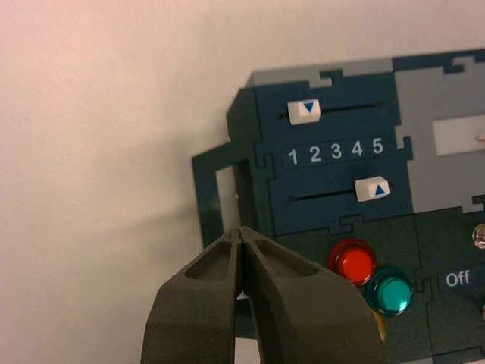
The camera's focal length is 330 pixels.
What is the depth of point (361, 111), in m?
0.222
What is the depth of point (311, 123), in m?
0.218
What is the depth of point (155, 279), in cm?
29.0
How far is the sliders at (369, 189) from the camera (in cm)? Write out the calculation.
Physical size ≈ 2.0 cm
Edge pixels: (355, 192), (388, 185)
Size in the image = √((388 - 355)² + (192 - 185)²) = 34 px
Depth = focal length · physical size / size in the image = 330 · 2.0 / 34 = 19.4 cm
